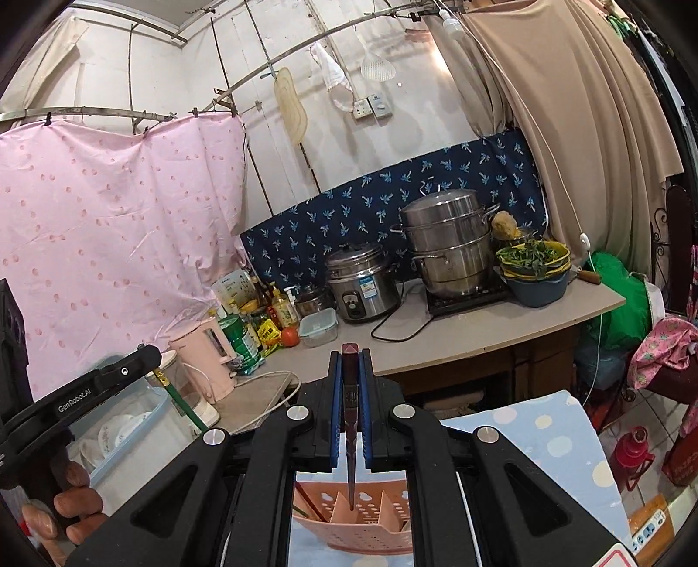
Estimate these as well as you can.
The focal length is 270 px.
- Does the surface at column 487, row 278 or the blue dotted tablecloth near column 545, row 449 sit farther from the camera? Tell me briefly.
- The surface at column 487, row 278, I'd say.
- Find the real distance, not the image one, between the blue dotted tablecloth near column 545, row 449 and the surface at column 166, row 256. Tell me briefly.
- I'd say 123.0 centimetres.
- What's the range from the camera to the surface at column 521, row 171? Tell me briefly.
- It's roughly 85.6 centimetres from the lens.
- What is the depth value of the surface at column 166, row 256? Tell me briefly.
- Somewhere near 84.8 centimetres.
